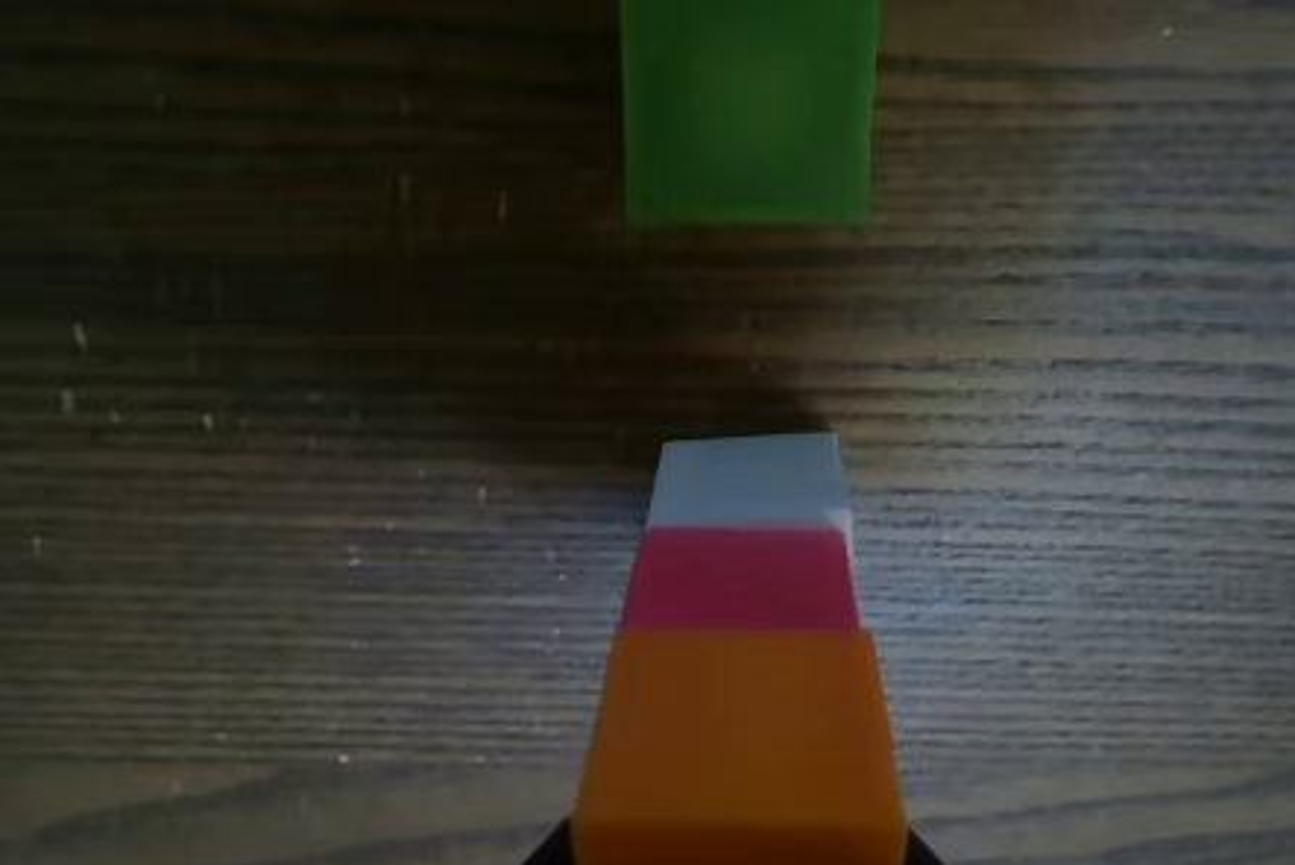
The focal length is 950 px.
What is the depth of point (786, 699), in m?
0.09
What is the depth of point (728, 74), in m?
0.10
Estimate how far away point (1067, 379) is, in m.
0.14
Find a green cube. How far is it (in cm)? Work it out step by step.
Position in the image: (748, 109)
Endpoints: (622, 112), (871, 112)
Size in the image = 871 − 622 = 249 px
Physical size ≈ 2.6 cm
Distance = focal length × physical size ÷ size in the image = 950 × 2.6 ÷ 249 = 9.9 cm
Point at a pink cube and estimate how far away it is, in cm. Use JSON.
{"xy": [745, 576], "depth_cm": 10.5}
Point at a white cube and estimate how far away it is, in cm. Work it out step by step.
Position in the image: (748, 479)
Endpoints: (655, 481), (845, 483)
Size in the image = √((845 − 655)² + (483 − 481)²) = 190 px
Physical size ≈ 2.6 cm
Distance = focal length × physical size ÷ size in the image = 950 × 2.6 ÷ 190 = 13.0 cm
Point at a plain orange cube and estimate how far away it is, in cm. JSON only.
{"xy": [745, 746], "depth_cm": 8.2}
